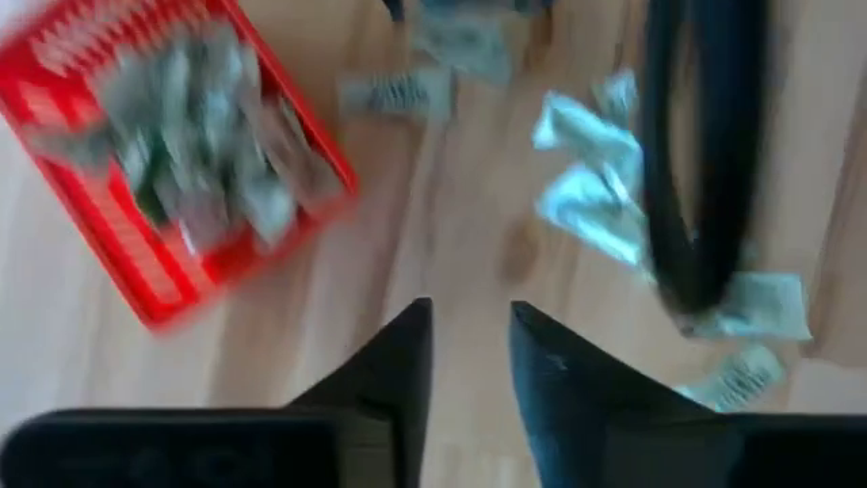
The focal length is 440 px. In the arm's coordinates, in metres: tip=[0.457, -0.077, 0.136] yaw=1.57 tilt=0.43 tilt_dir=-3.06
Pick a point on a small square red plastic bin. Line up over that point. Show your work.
Small square red plastic bin: at (58, 53)
Spot straight below the gripper: (466, 303)
Gap right in the picture ≈ -0.196 m
Gap up in the picture ≈ 0.122 m
Picture right, in the arm's axes = (cos(yaw), sin(yaw)) = (cos(1.57), sin(1.57)) = (0.001, 1.000)
Picture up, in the arm's axes = (-sin(yaw), cos(yaw)) = (-1.000, 0.001)
Move = gap right · picture right + gap up · picture up = -0.196 · (0.001, 1.000) + 0.122 · (-1.000, 0.001) = (-0.122, -0.196) m
New position = tip + move = (0.457, -0.077) + (-0.122, -0.196) = (0.335, -0.273) m
Length of the move = √((-0.122)² + (-0.196)²) = 0.231 m
Lined up before moving (within 0.02 m)? 0.231 ≥ 0.02, so no
